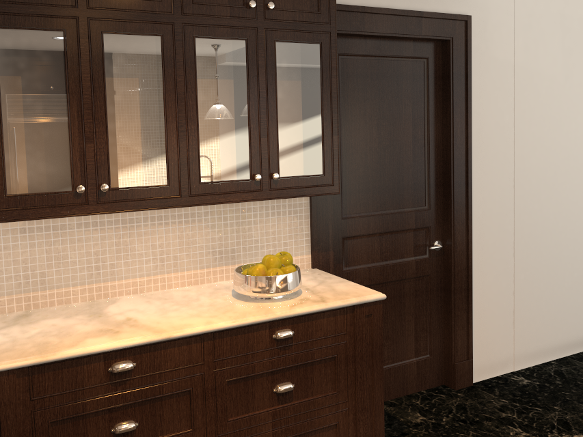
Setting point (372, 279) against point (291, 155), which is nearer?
point (291, 155)

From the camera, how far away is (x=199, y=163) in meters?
2.63

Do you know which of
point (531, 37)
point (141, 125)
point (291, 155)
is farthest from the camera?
point (531, 37)

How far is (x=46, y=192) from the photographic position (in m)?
2.35

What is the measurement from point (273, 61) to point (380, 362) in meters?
1.47

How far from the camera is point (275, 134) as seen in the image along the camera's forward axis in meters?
2.78

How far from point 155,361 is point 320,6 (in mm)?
1751

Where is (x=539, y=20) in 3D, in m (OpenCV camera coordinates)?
(1.64, -1.31, 3.92)

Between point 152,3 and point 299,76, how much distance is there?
0.75m

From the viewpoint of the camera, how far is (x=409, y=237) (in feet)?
12.2

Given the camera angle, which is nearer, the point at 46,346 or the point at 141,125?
the point at 46,346

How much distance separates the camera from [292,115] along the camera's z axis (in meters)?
2.82

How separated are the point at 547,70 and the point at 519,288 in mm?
1476

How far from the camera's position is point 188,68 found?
2551 mm

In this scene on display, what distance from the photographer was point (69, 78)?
2.33 m

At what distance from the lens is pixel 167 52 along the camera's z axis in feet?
8.20

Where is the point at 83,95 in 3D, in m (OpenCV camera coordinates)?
(-0.83, -0.49, 2.37)

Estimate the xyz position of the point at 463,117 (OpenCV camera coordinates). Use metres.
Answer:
(1.06, -0.62, 3.70)

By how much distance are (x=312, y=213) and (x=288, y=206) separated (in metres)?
0.14

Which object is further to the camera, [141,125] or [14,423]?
[141,125]

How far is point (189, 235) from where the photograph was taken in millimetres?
2957

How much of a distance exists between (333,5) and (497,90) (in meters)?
1.49

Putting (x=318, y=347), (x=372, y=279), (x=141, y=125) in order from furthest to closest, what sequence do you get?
(x=372, y=279) > (x=318, y=347) > (x=141, y=125)
